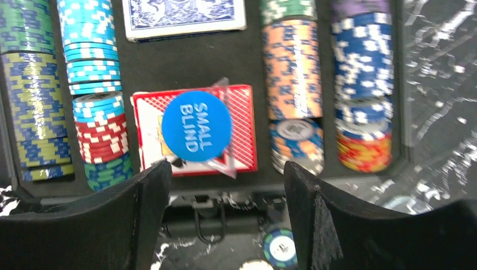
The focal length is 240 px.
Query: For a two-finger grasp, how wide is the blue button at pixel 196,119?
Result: Around 49 mm.
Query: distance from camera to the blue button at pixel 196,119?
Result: Around 168 mm.
